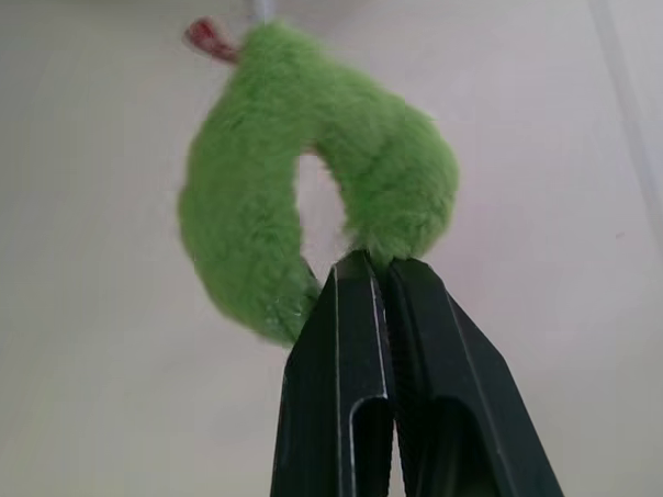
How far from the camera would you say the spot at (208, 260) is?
~0.093 meters
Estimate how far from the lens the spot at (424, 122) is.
~0.105 meters
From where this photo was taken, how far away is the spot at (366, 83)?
~0.096 meters
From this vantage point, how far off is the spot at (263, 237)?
~0.093 meters
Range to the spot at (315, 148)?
~0.100 meters
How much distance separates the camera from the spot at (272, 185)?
~0.095 meters
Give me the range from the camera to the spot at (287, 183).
~0.098 meters
